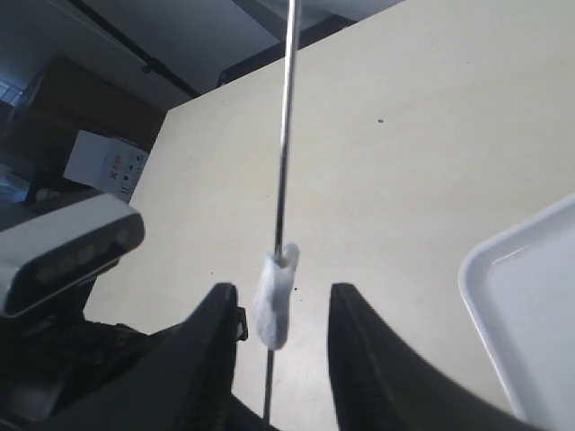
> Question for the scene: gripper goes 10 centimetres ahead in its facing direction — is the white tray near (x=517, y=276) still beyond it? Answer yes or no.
yes
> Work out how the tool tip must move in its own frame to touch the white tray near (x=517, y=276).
right by 16.9 centimetres, down by 9.3 centimetres and forward by 17.6 centimetres
